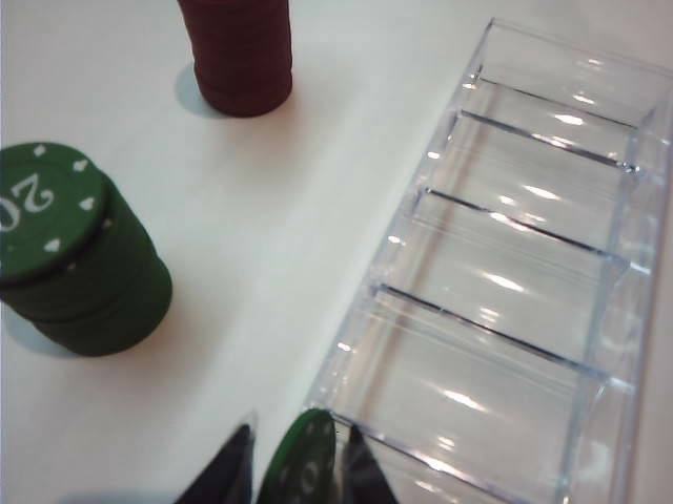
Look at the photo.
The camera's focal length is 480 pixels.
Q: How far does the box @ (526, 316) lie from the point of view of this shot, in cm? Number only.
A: 16
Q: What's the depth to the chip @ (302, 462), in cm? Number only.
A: 11
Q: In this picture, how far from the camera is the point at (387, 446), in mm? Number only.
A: 137
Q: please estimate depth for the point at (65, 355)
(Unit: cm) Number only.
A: 15
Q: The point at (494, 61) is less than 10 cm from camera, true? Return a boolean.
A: false
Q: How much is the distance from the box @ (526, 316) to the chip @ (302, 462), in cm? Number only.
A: 9
